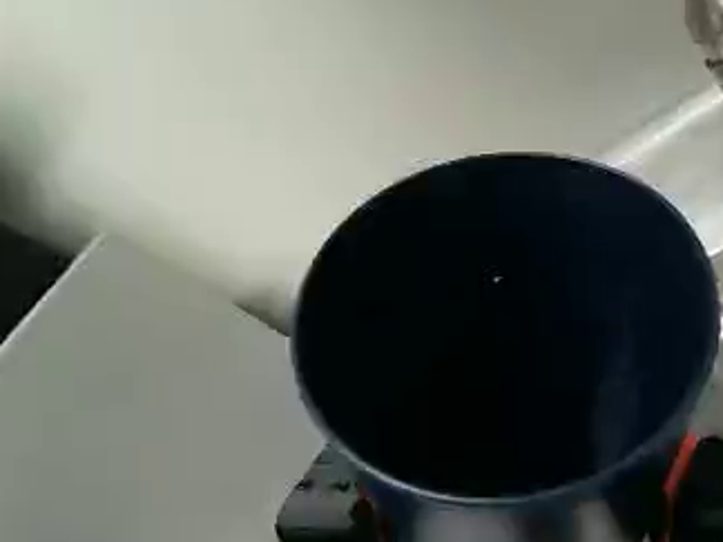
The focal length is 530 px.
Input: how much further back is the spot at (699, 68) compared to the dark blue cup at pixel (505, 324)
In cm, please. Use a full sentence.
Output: Relative to the dark blue cup at pixel (505, 324), the spot at (699, 68) is further back by 21.4 cm.
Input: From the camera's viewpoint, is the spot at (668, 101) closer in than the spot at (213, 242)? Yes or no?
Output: Yes.
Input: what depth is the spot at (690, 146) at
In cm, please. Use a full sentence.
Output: Measured from the camera, the spot at (690, 146) is 37.3 cm away.
